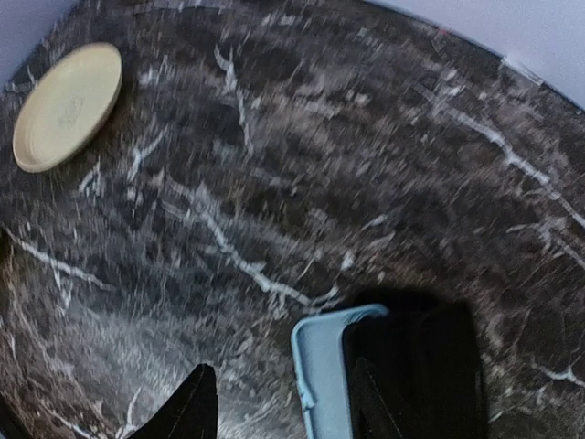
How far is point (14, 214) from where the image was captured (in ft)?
1.032

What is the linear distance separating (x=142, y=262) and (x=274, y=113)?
0.637 feet

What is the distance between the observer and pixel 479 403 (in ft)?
0.616

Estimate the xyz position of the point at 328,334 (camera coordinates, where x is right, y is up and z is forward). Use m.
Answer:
(0.034, -0.087, 0.226)

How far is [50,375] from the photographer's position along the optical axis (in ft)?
0.817

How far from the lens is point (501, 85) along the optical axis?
0.944 feet

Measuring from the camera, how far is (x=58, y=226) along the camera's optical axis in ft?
0.979

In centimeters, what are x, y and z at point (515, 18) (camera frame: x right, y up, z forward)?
(29.1, 25.2, 26.0)

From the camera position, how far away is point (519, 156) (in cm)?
26.1

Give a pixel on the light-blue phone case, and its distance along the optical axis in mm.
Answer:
(320, 375), 218 mm

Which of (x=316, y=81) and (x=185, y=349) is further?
(x=316, y=81)

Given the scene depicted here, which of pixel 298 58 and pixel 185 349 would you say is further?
pixel 298 58

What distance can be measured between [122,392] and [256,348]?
5.61 inches

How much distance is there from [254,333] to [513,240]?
25.0 cm

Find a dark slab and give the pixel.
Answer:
[420,366]

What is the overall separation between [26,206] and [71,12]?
1.482ft

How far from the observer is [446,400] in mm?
187

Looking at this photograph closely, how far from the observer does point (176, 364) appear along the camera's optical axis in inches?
9.58
